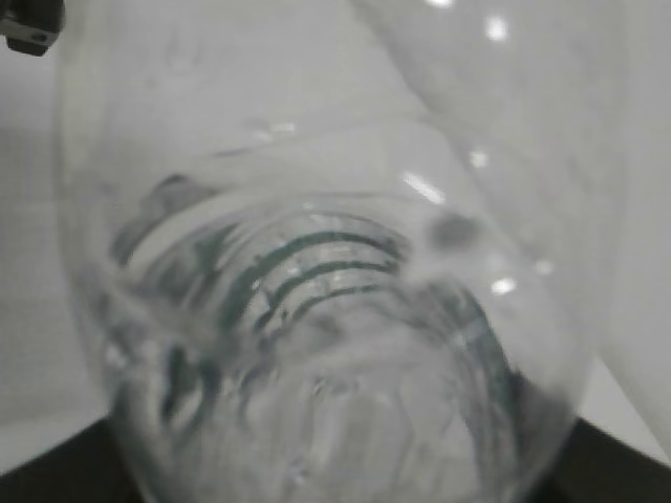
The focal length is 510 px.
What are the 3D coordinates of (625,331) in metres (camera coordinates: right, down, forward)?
(0.233, 0.080, 0.420)

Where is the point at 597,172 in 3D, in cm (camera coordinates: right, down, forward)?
(20.9, -4.9, 41.9)

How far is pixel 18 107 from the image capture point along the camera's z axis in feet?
0.854

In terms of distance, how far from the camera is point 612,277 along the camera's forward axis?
1.388 ft

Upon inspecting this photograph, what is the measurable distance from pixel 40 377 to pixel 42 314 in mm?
26

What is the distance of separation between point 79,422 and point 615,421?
14.10 inches

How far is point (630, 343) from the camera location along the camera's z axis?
1.372 feet

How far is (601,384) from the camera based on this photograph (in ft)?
1.309

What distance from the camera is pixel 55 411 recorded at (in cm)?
18.3

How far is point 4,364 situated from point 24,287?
0.033 metres

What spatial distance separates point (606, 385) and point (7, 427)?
15.57 inches

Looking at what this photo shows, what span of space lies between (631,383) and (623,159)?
180 mm

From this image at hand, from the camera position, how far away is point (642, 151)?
15.77 inches

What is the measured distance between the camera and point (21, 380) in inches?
7.22

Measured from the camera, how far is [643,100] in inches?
15.62

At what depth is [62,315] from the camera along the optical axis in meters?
0.206

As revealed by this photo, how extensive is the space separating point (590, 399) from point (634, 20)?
0.288m

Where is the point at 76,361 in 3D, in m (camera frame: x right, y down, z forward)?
(-0.100, 0.049, 0.198)
